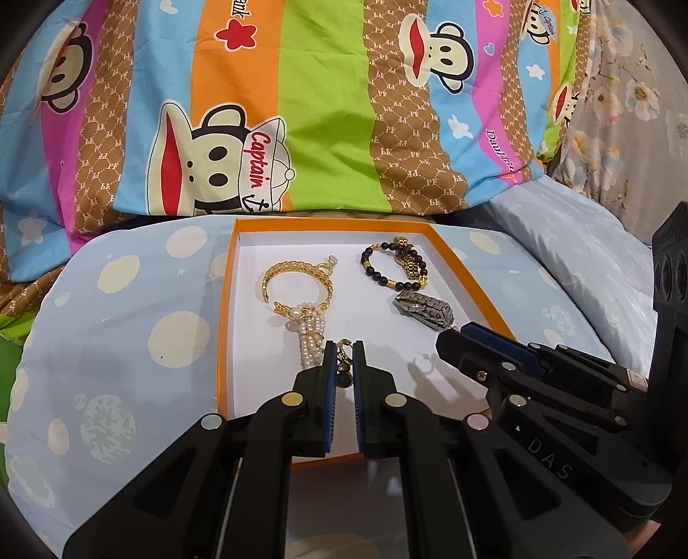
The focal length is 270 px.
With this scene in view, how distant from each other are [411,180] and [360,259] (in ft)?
0.67

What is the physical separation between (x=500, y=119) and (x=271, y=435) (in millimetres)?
757

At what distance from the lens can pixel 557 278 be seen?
1.002ft

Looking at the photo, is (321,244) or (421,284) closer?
(421,284)

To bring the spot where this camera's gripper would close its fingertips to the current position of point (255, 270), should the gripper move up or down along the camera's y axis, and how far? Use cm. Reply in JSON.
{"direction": "up", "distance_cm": 4.3}

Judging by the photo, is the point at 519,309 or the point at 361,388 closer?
the point at 361,388

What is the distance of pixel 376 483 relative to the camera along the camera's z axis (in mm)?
117

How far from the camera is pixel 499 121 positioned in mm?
496

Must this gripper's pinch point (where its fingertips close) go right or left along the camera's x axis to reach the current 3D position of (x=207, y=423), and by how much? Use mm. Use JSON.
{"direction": "left", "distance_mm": 41}

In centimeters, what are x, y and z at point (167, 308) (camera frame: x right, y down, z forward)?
(-14.4, 2.4, 18.0)

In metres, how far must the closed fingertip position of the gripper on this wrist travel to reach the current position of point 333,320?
0.07

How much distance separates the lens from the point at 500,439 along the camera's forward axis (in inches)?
2.16

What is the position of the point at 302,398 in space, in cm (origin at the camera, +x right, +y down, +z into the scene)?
(-1.3, 3.8, 7.8)

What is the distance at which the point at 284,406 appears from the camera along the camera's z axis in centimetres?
7.5

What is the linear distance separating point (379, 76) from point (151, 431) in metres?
0.54

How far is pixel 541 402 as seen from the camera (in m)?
0.07

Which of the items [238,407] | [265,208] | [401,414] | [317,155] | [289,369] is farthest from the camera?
[317,155]

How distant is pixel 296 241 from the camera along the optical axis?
0.26 m

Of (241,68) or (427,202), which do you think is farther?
(427,202)

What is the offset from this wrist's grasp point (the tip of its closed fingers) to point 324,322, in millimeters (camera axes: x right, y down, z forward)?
(-14, -3, 63)

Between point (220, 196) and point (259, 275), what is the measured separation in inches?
6.35

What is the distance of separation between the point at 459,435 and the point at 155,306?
0.22 meters

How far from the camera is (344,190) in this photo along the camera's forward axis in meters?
0.38

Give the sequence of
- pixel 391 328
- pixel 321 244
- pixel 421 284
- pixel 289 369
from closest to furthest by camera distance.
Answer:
1. pixel 289 369
2. pixel 391 328
3. pixel 421 284
4. pixel 321 244

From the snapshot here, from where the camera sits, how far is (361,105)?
1.142 ft

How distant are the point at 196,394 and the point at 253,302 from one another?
0.284 feet

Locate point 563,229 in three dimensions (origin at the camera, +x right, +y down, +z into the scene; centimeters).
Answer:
(42.5, -9.6, 37.4)
